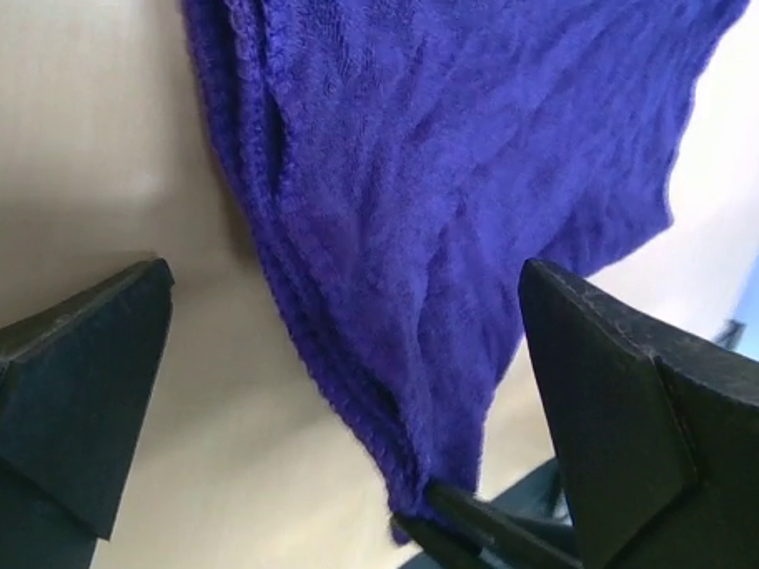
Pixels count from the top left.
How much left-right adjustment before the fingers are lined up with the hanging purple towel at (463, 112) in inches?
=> right by 1.4
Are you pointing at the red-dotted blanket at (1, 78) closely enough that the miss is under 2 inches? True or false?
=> not visible
